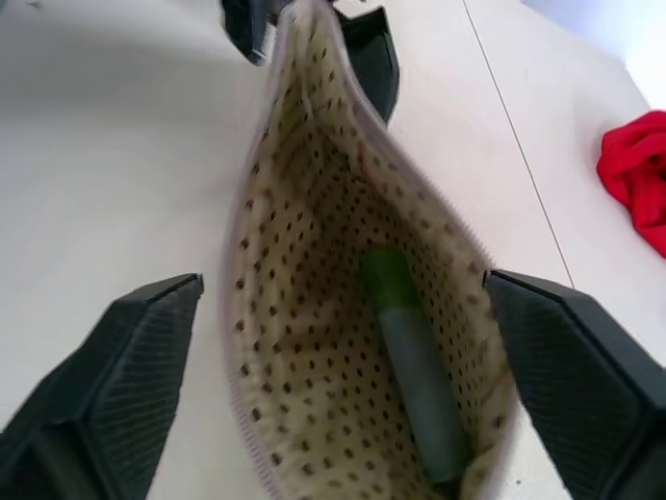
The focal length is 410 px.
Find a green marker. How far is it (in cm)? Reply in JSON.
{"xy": [380, 281], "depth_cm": 19.7}
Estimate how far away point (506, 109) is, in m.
0.423
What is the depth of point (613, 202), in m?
0.424
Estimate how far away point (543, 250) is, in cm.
32.6
